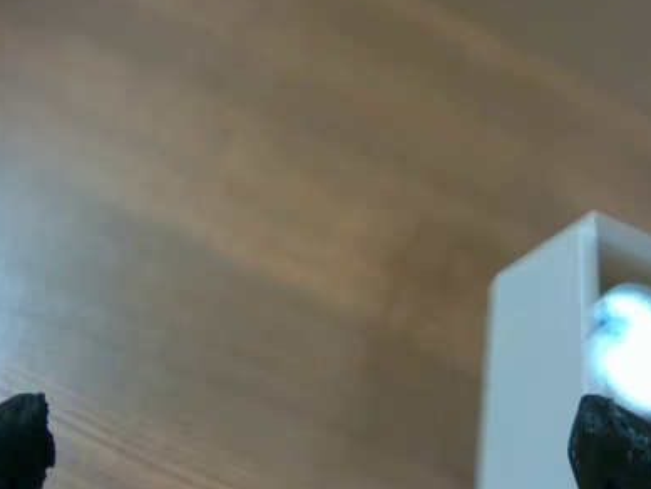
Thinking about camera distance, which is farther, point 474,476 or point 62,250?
point 474,476

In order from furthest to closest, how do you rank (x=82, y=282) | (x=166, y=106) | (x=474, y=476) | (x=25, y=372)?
(x=166, y=106), (x=474, y=476), (x=82, y=282), (x=25, y=372)

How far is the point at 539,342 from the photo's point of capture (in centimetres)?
34.6

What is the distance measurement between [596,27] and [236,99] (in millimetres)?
388

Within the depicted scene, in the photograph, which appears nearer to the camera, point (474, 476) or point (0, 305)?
point (0, 305)

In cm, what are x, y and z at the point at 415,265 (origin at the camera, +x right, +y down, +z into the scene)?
(6.9, 1.6, 41.9)

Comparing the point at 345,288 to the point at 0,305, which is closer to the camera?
the point at 0,305

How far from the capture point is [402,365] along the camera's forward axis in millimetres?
375

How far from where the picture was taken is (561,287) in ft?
1.136

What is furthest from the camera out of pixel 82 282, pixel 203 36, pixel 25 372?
pixel 203 36

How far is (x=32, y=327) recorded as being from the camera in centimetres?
30.7

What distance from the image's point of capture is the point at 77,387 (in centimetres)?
30.1

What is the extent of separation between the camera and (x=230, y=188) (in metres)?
0.395

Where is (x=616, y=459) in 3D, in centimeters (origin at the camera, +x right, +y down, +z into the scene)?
(4.4, 3.3, 8.4)

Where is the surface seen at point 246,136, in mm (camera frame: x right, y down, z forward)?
(-62, -84, 421)

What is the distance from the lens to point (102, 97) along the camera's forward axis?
0.394 m

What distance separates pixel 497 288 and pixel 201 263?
0.226 m

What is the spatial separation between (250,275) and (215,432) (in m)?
0.104

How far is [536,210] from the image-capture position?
1.612 feet

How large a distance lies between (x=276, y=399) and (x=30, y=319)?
0.152 meters

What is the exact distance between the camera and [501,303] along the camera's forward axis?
413mm

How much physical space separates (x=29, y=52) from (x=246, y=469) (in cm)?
33.0

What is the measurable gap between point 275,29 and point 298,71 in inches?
1.99
